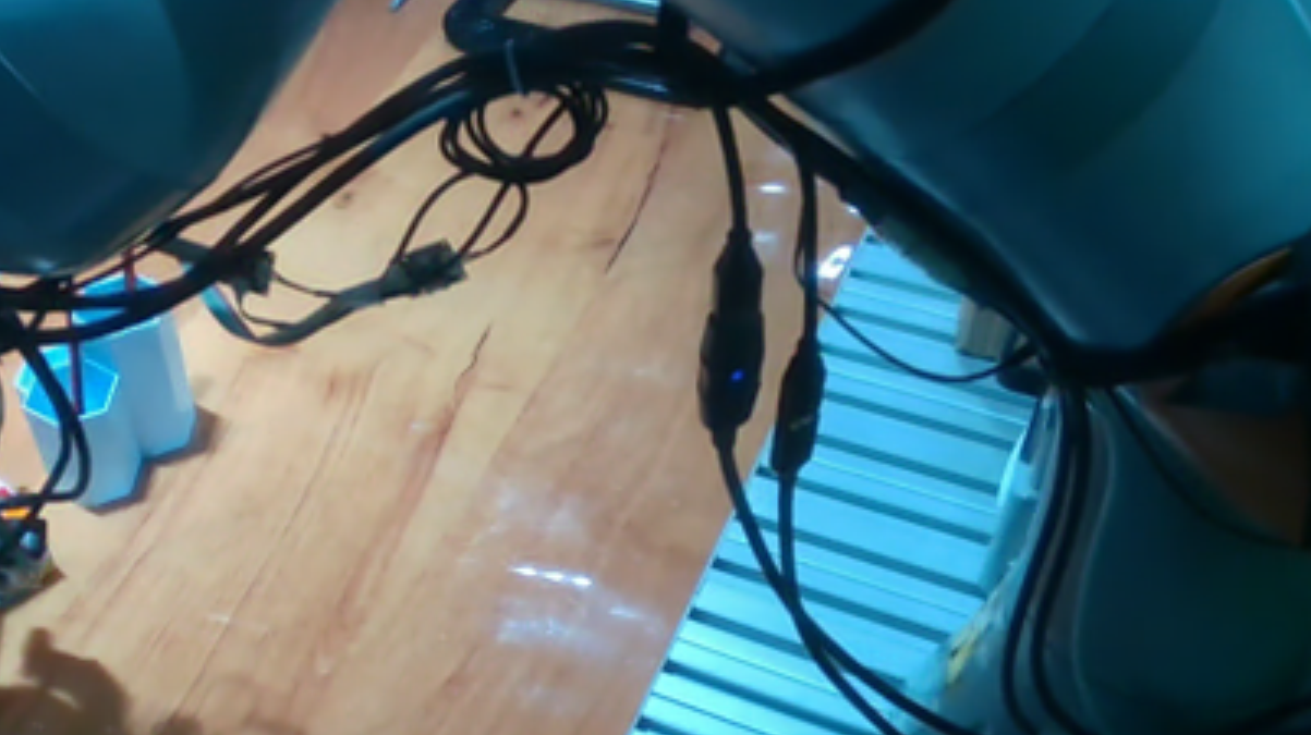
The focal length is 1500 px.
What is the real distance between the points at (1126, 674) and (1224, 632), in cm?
4.3
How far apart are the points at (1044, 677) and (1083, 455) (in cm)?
10.4
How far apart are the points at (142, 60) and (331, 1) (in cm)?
7.9
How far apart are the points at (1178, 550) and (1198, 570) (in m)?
0.012
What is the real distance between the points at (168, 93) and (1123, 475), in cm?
45.6
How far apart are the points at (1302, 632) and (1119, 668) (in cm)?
7.6
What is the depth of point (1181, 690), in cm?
65.3
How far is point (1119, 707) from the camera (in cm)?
66.9
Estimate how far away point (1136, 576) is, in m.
0.660
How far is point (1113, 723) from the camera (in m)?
0.675
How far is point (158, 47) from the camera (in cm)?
41.9
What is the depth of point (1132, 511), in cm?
66.2
